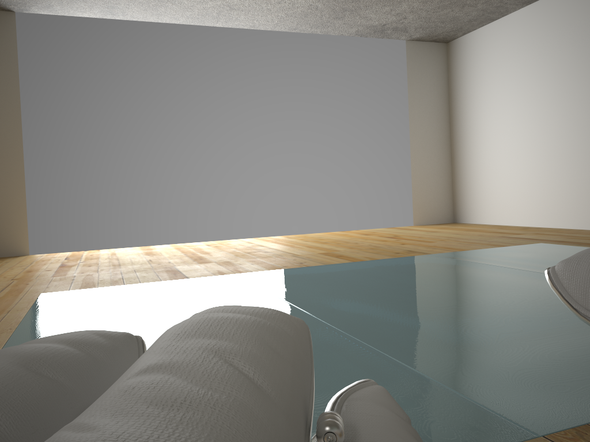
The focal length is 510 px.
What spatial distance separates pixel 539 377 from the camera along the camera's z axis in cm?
127

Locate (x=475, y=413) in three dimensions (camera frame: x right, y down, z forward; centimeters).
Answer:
(38, 44, 109)

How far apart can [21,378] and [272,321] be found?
7.2 inches

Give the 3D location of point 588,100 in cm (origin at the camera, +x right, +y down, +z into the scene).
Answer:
(287, -103, 499)

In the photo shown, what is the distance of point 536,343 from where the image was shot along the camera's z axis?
60.8 inches

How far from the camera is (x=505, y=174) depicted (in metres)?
6.06

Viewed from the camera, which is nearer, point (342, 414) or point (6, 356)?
point (6, 356)

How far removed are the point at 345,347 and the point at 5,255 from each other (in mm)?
4643

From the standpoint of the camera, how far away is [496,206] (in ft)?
20.5

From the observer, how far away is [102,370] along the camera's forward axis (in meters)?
0.43

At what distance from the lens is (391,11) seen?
18.4 feet

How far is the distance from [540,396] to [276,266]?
8.05 feet

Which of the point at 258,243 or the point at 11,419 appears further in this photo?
the point at 258,243

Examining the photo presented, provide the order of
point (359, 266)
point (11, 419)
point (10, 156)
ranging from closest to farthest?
1. point (11, 419)
2. point (359, 266)
3. point (10, 156)

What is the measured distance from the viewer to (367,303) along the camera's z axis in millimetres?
2202

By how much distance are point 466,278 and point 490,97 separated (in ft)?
13.7

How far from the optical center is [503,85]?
6025 millimetres

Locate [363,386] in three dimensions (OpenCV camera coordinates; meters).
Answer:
(0.06, 0.17, 0.48)

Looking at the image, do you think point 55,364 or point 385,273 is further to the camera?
point 385,273

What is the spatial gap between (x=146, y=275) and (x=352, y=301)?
164 centimetres

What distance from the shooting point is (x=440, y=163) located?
691 cm

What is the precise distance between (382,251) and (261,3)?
286 cm

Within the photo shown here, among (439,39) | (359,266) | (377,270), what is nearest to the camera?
(377,270)
